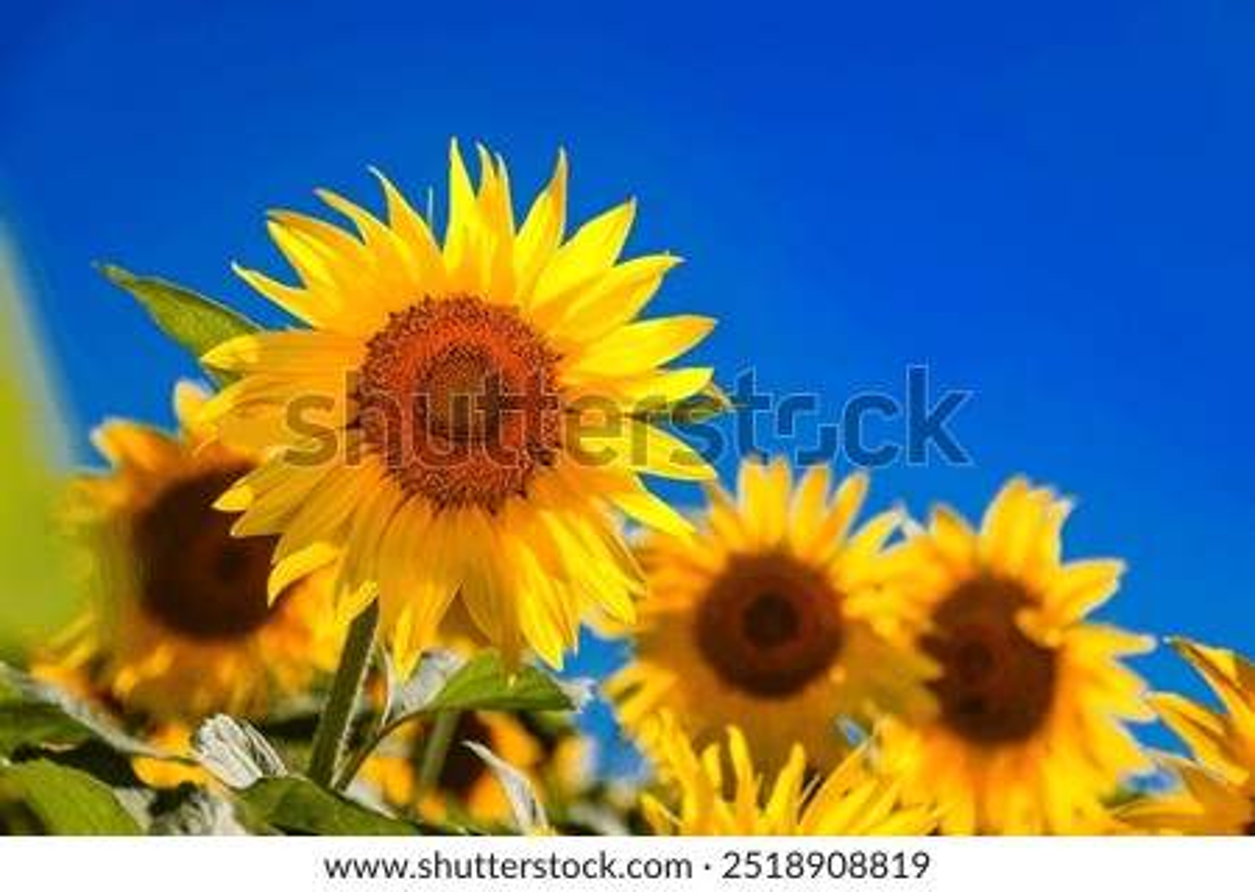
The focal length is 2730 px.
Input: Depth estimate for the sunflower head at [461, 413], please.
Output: about 119.3 centimetres
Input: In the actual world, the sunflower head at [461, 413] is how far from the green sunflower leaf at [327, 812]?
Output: about 29.5 centimetres
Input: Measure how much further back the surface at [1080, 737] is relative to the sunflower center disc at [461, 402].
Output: about 26.9 centimetres
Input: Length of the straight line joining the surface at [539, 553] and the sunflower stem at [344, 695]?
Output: about 14.1 centimetres
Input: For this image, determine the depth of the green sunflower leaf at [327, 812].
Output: about 93.5 centimetres
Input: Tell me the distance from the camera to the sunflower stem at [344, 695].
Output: about 105.2 centimetres
